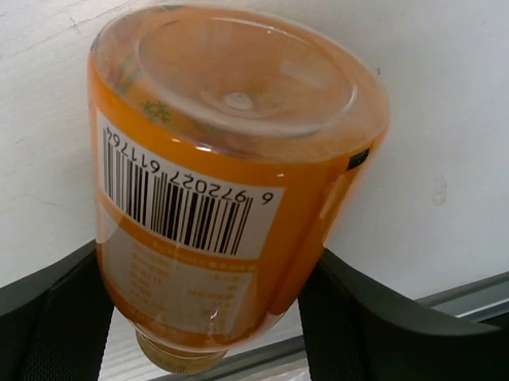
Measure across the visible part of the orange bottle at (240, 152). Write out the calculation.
Real size ~ 9.5 cm
Edges: (234, 11), (249, 337)
Apparent size = sqrt((249 - 234)**2 + (337 - 11)**2) = 326 px
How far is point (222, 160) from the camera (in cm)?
7.7
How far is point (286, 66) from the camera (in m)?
0.115
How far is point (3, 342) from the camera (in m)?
0.071
